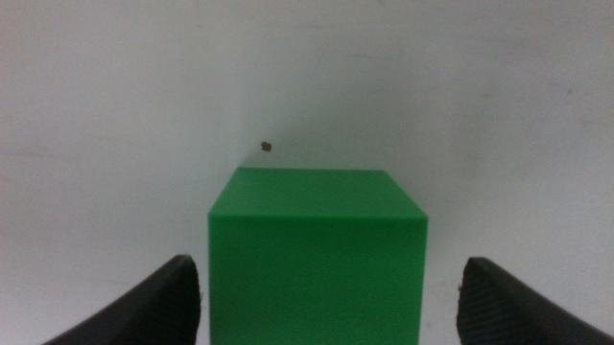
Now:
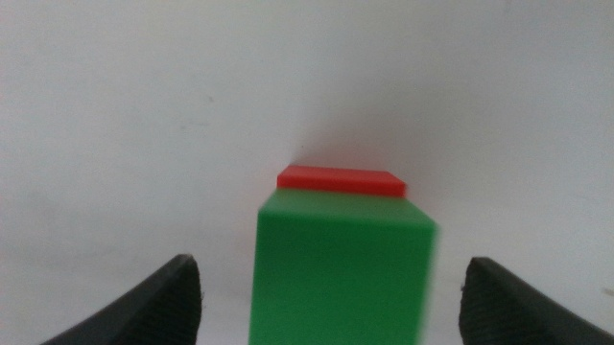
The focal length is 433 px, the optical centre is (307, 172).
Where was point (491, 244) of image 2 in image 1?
[79, 76]
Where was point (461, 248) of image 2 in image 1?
[35, 88]
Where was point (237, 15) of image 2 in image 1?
out of view
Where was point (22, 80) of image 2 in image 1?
out of view
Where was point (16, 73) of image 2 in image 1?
out of view
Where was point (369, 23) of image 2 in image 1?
out of view
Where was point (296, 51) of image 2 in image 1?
out of view
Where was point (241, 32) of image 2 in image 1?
out of view
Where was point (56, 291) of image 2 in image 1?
out of view
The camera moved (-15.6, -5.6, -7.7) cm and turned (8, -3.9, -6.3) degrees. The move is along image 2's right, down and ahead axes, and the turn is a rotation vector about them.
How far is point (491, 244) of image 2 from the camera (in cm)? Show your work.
Match in image 1: (79, 76)
Lens distortion: small
Corrected for the turn = (79, 76) rotated by (-8, 3.9, 6.3) degrees = (128, 118)
Disparity in x = 128 - 491 = -363 px
Pixels from centre = 128 - 307 = -179 px
Depth = (focal length * move right - pixels from centre * move ahead) / disparity = (433 * (-15.6) - (-179) * (-7.7)) / (-363) = (-6754.8 - 1378.3) / (-363) = -8133.1 / (-363) = 22.4 cm
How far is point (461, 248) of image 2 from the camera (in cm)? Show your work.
Match in image 1: (35, 88)
Lens distortion: small
Corrected for the turn = (35, 88) rotated by (-8, 3.9, 6.3) degrees = (86, 125)
Disparity in x = 86 - 461 = -375 px
Pixels from centre = 86 - 307 = -221 px
Depth = (focal length * move right - pixels from centre * move ahead) / disparity = (433 * (-15.6) - (-221) * (-7.7)) / (-375) = (-6754.8 - 1701.7) / (-375) = -8456.5 / (-375) = 22.6 cm
